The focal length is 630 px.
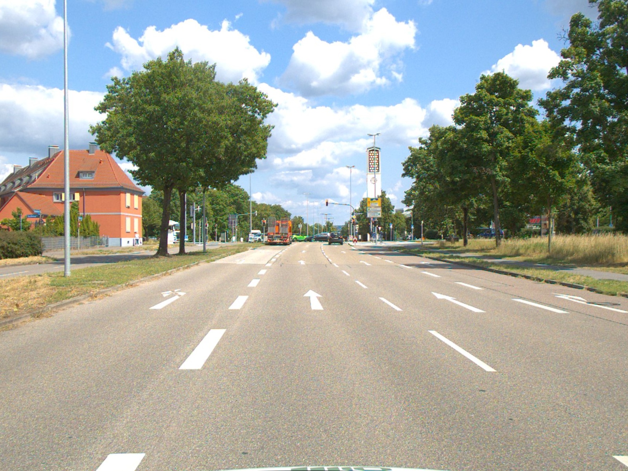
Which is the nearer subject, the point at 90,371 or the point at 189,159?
the point at 90,371

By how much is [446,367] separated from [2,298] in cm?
1012

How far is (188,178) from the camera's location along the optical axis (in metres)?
36.9

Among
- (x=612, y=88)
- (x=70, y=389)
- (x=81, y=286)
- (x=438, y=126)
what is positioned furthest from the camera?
(x=438, y=126)

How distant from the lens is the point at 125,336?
31.2 feet

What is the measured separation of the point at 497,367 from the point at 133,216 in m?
71.9

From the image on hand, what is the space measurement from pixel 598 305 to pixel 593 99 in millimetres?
15827

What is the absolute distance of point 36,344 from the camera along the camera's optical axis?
8.62 metres

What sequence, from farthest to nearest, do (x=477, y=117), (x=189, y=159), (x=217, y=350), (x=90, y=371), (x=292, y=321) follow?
(x=477, y=117)
(x=189, y=159)
(x=292, y=321)
(x=217, y=350)
(x=90, y=371)

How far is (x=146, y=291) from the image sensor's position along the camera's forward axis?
17156 millimetres

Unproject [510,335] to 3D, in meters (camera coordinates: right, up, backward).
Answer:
(3.10, -1.51, -10.04)

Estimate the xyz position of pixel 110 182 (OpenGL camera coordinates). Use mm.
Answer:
(-23078, 5746, -71487)

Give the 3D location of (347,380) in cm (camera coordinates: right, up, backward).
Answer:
(35, -142, -655)

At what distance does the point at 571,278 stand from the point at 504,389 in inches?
682

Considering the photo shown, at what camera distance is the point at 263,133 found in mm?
40778

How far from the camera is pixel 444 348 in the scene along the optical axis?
876 cm

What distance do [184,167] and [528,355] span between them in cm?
2807

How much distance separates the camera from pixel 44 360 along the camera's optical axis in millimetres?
7648

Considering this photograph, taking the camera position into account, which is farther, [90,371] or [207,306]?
[207,306]

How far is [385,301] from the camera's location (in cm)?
1510

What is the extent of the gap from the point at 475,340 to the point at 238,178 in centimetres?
3713

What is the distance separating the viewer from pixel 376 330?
10.3 meters

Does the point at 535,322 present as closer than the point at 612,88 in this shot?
Yes
